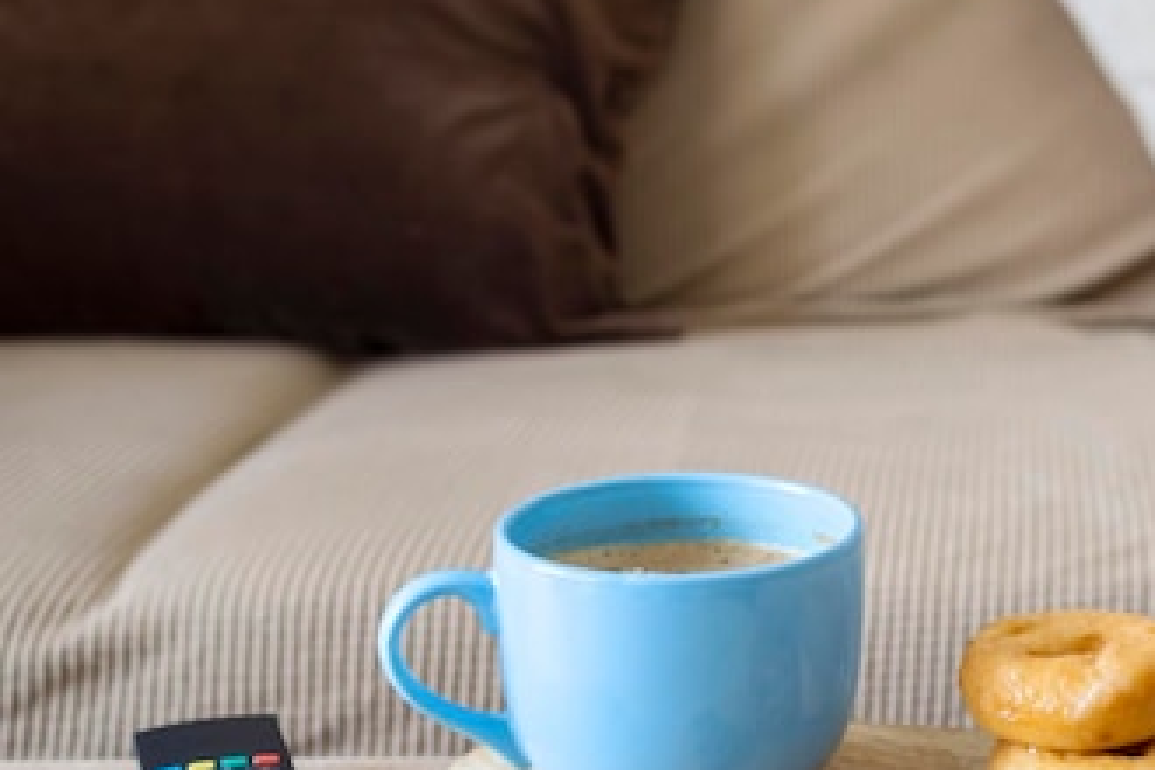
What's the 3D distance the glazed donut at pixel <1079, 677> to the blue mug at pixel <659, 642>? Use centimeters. roughly 13.5 cm
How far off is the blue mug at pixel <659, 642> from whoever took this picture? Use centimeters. roughly 111.3 cm
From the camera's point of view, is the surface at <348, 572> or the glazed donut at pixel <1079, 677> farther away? the surface at <348, 572>
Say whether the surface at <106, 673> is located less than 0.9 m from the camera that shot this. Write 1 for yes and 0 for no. 0
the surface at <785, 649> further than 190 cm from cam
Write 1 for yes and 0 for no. 0
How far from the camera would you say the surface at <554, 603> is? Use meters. roughly 1.122 m
